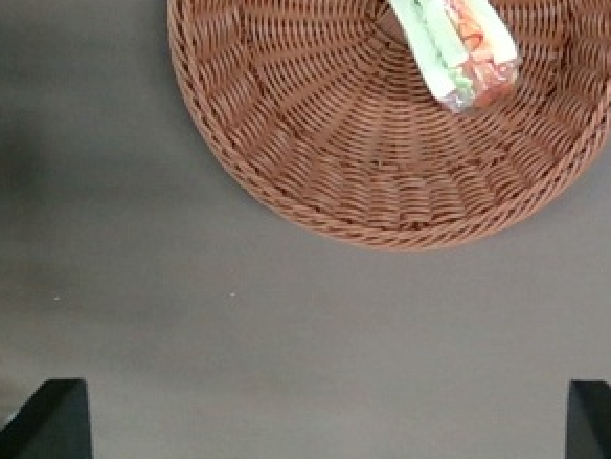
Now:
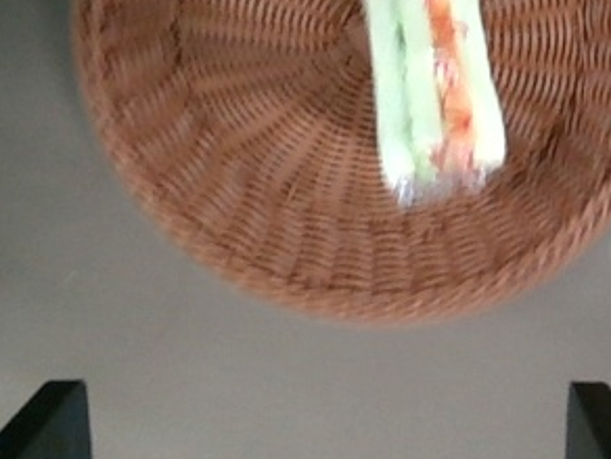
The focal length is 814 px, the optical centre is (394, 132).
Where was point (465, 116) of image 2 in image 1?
[479, 35]
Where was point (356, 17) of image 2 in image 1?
[381, 8]
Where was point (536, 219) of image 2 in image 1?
[574, 116]
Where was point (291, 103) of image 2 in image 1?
[355, 95]
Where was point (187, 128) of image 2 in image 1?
[284, 140]
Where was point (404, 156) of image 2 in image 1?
[444, 78]
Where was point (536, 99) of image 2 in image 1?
[541, 24]
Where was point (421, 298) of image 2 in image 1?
[507, 208]
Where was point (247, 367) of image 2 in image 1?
[393, 327]
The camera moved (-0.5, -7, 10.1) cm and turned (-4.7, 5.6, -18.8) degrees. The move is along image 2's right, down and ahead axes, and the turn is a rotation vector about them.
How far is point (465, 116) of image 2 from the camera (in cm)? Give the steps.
Same point in image 1: (479, 35)
Lens distortion: small
Corrected for the turn = (479, 35) rotated by (4.7, -5.6, 18.8) degrees = (439, -11)
Shift in y = -11 - 116 = -127 px
Pixels from centre = -11 - 132 = -143 px
Depth = (focal length * move down - pixels from centre * move ahead) / shift = (814 * (-7) - (-143) * 10.1) / (-127) = (-5698 - (-1444.3)) / (-127) = -4253.7 / (-127) = 33.5 cm
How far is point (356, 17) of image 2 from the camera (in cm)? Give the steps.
Same point in image 1: (381, 8)
Lens distortion: small
Corrected for the turn = (381, 8) rotated by (4.7, -5.6, 18.8) degrees = (354, -71)
Shift in y = -71 - 17 = -88 px
Pixels from centre = -71 - 132 = -203 px
Depth = (focal length * move down - pixels from centre * move ahead) / shift = (814 * (-7) - (-203) * 10.1) / (-88) = (-5698 - (-2050.3)) / (-88) = -3647.7 / (-88) = 41.5 cm
